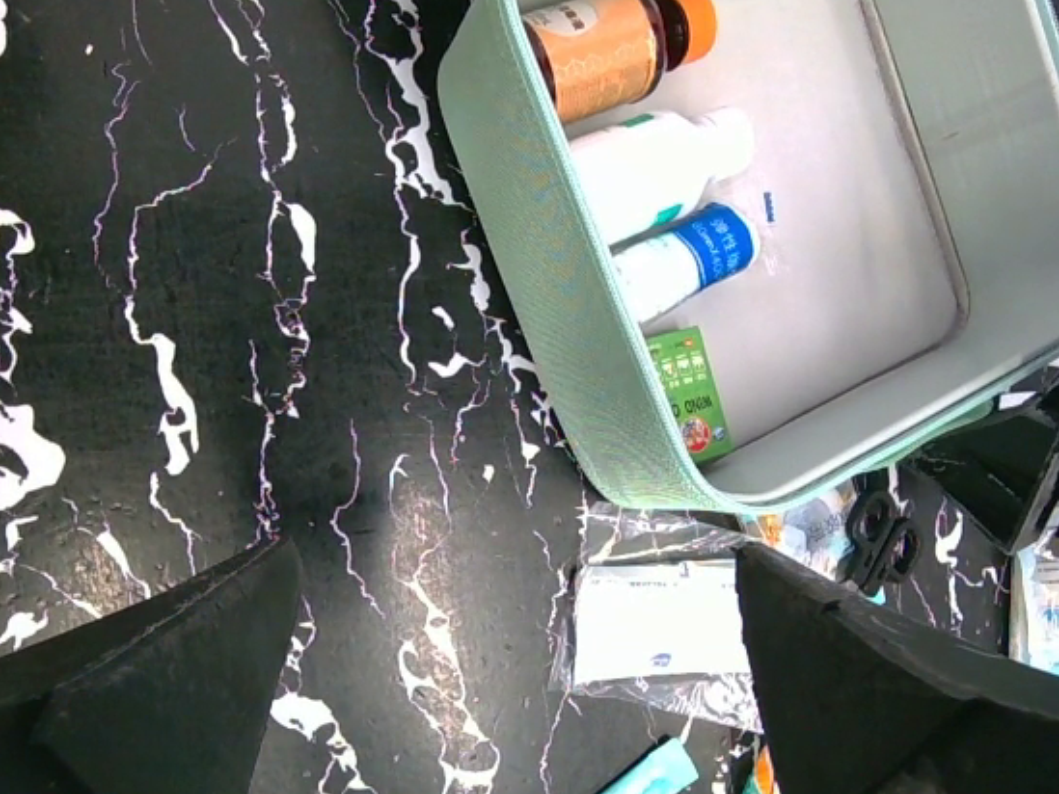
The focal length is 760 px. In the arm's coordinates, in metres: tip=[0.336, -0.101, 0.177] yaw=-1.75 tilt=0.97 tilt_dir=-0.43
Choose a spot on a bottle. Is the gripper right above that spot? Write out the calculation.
Bottle: at (645, 168)
Going straight down, the gripper lands at: (374, 527)
Offset right in the picture ≈ 0.093 m
Offset up in the picture ≈ 0.142 m
Picture right, in the arm's axes = (cos(yaw), sin(yaw)) = (cos(-1.75), sin(-1.75)) = (-0.178, -0.984)
Picture up, in the arm's axes = (-sin(yaw), cos(yaw)) = (0.984, -0.178)
Move = offset right × picture right + offset up × picture up = 0.093 × (-0.178, -0.984) + 0.142 × (0.984, -0.178) = (0.123, -0.117) m
Target = tip + move = (0.336, -0.101) + (0.123, -0.117) = (0.459, -0.218) m
Distance to move = √(0.123² + (-0.117)²) = 0.170 m
Lined up (within 0.02 m)? 0.170 ≥ 0.02, so no
